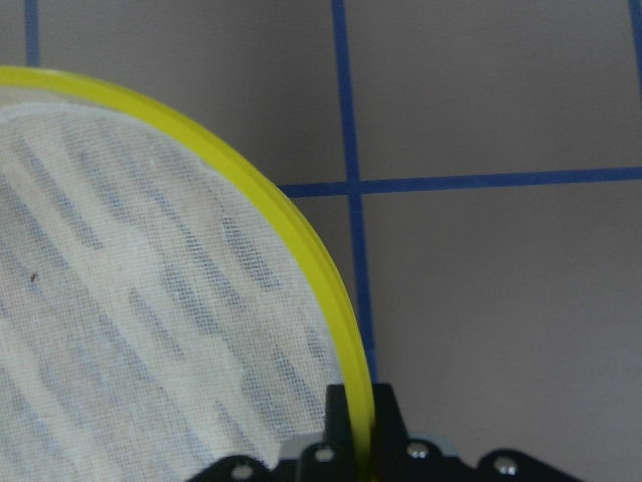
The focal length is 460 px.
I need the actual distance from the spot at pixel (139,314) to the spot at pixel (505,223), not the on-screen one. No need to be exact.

Around 27 cm.

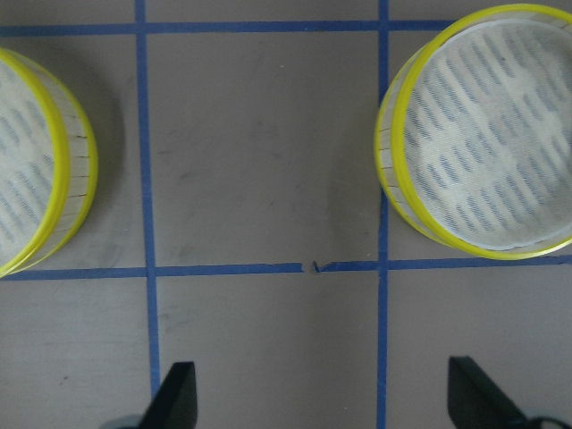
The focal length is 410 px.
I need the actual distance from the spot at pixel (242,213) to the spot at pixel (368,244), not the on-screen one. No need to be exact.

Around 13 cm.

